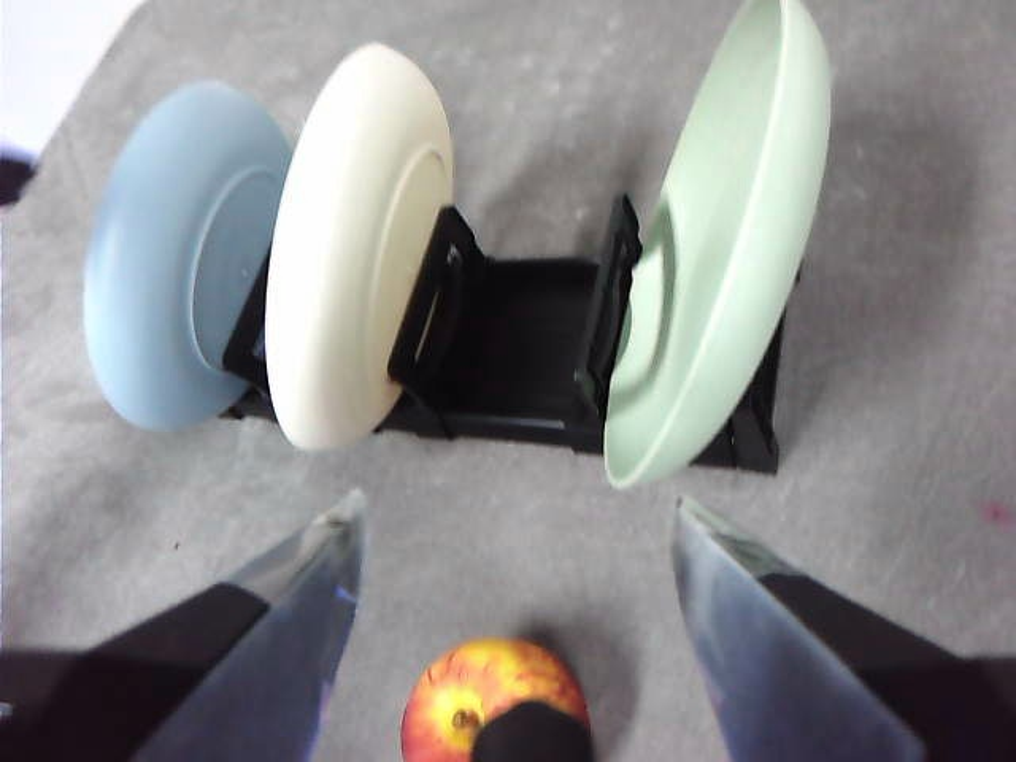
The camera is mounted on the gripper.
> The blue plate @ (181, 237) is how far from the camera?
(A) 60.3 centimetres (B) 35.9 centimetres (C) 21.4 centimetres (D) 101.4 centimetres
(B) 35.9 centimetres
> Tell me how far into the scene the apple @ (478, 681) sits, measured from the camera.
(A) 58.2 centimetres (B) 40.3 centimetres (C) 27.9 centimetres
(C) 27.9 centimetres
